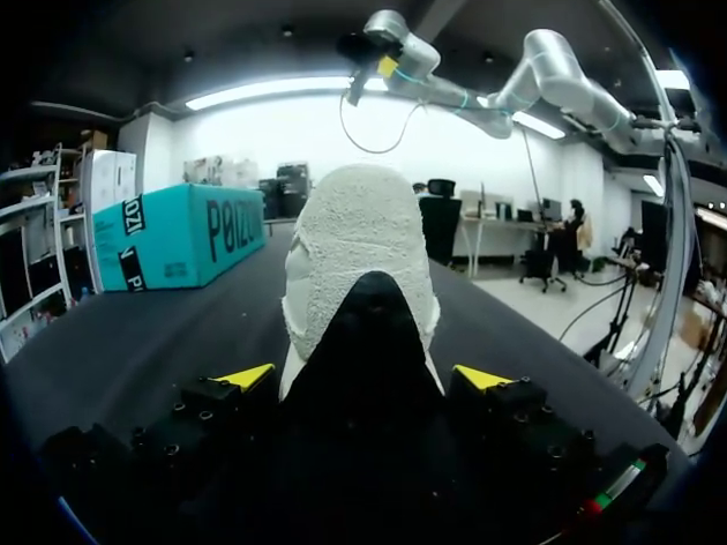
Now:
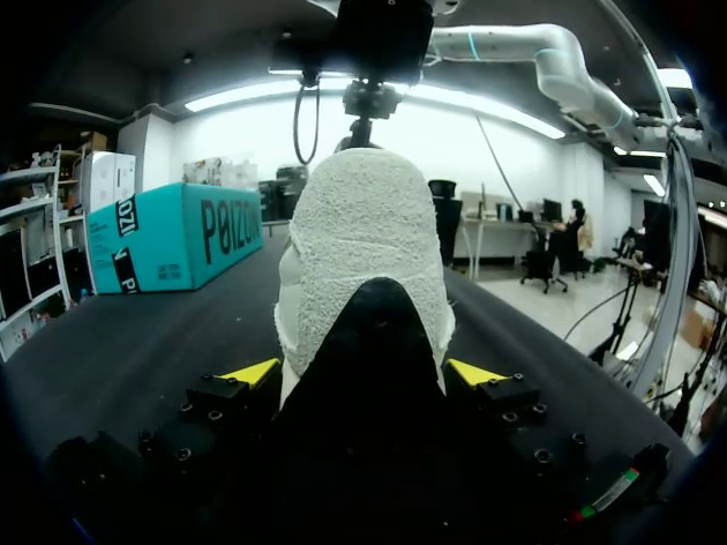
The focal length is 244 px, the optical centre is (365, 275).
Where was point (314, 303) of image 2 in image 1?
[321, 293]
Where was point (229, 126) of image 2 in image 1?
[229, 125]
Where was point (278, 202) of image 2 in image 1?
[278, 200]
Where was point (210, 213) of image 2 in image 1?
[215, 212]
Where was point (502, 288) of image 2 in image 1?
[500, 286]
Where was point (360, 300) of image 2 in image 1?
[359, 290]
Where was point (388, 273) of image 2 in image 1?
[381, 267]
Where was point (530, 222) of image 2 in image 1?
[529, 221]
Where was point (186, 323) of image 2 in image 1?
[194, 318]
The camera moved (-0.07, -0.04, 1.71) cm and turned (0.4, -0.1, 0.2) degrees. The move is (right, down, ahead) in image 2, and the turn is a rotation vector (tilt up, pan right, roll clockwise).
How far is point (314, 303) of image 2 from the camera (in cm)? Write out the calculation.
In image 1: (321, 293)
Lens distortion: small
Without the rotation = (321, 293) rotated by (-0.4, 0.1, -0.2) degrees = (321, 295)
Shift in y = 295 - 303 = -8 px, too small to triangulate
Estimated depth: about 9.2 cm
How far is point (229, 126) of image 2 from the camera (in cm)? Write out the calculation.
In image 1: (229, 125)
Lens distortion: too large to triangulate
Estimated depth: about 254.1 cm
